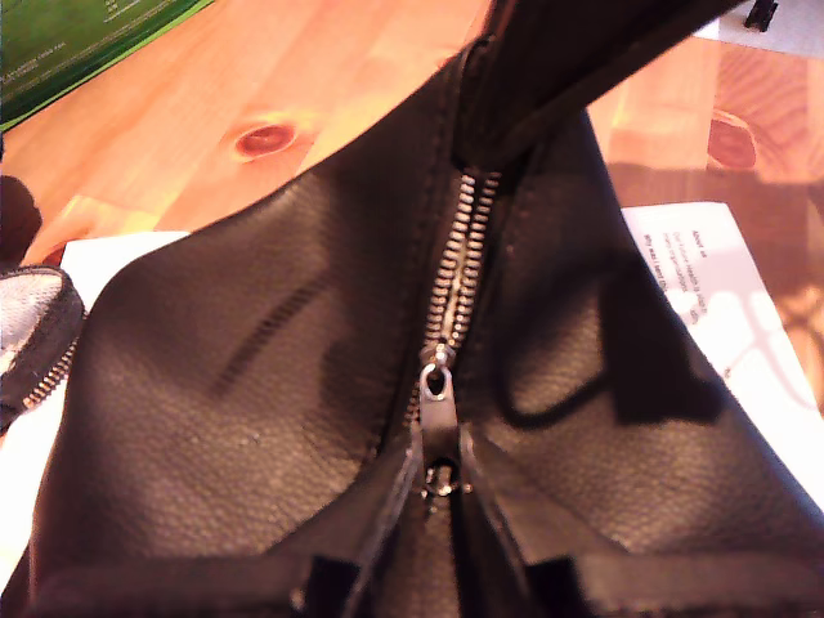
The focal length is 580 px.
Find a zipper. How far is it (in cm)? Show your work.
Location: (430, 408)
Edges: (425, 496), (470, 172)
Size in the image = sqrt((470 - 425)^2 + (496 - 172)^2) = 327 px
Actual size ≈ 6.8 cm
Depth = focal length * actual size / size in the image = 580 * 6.8 / 327 = 12.1 cm
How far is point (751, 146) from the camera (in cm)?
29.1
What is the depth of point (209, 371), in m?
0.131
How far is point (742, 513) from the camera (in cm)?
12.1
